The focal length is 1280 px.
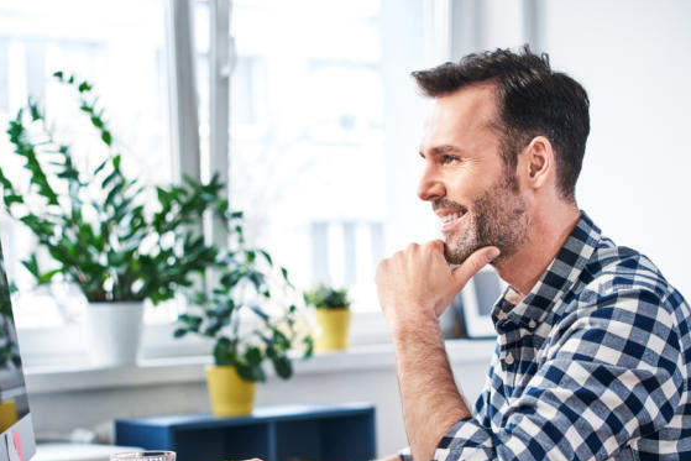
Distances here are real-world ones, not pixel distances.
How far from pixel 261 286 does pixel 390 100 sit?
123 centimetres

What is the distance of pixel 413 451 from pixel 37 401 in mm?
2230

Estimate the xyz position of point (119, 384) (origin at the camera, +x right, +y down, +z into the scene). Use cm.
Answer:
(-66, 45, 370)

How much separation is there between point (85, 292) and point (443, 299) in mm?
2082

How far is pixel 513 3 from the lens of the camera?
195 inches

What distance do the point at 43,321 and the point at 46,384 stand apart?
38 cm

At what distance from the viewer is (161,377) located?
3.78 meters

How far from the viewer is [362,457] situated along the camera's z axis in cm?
392

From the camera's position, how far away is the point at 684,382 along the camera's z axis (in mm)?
1575

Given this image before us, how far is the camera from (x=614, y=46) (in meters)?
4.68

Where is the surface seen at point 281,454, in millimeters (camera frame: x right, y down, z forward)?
(-201, 698, 3964)

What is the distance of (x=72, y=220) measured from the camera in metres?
3.56

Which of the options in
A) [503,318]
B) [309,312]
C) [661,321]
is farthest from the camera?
[309,312]

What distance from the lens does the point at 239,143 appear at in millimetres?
4442

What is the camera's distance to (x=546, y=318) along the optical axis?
1.81 m

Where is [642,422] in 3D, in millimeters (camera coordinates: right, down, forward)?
(354, 229, 1514)

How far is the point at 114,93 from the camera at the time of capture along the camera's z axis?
4.12 m

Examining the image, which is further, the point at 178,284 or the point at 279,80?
the point at 279,80

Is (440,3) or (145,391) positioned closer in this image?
(145,391)

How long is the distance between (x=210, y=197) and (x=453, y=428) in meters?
2.46

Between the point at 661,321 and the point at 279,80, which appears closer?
the point at 661,321

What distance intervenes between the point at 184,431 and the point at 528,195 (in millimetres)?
2046

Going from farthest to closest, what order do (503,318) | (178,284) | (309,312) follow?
(309,312) → (178,284) → (503,318)
